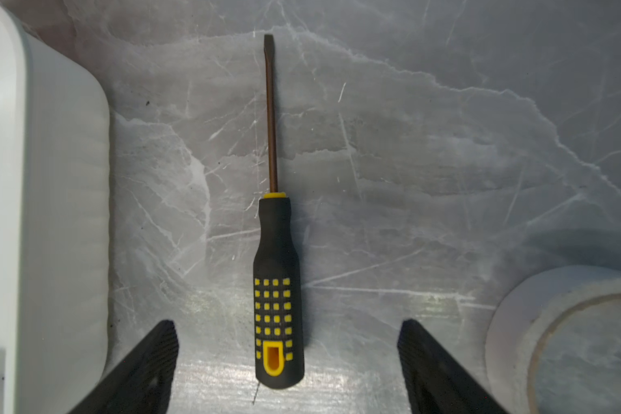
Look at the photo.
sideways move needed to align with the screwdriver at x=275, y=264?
0.8cm left
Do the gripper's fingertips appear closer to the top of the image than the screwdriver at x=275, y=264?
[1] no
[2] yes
1
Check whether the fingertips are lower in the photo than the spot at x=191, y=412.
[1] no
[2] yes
1
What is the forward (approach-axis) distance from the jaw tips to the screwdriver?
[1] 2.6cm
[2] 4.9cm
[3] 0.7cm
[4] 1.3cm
2
